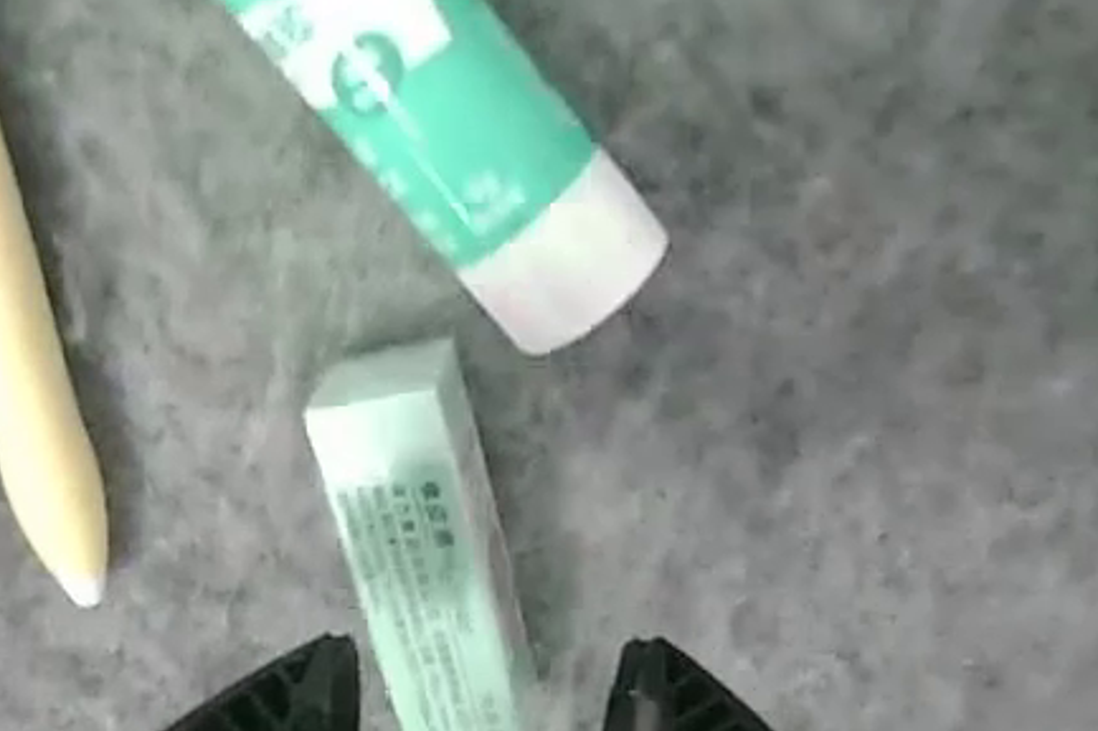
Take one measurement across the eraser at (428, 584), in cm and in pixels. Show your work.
Actual size ≈ 2.0 cm
Endpoints: (358, 604), (507, 563)
Apparent size = √((507 - 358)² + (604 - 563)²) = 155 px
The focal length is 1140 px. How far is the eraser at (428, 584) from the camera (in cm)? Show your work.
Distance from the camera = focal length · actual size / apparent size = 1140 · 2.0 / 155 = 14.7 cm
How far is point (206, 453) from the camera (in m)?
0.147
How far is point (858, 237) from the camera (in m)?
0.133
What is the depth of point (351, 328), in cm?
13.9
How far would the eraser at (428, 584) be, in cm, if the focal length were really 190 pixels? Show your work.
Distance from the camera = focal length · actual size / apparent size = 190 · 2.0 / 155 = 2.5 cm
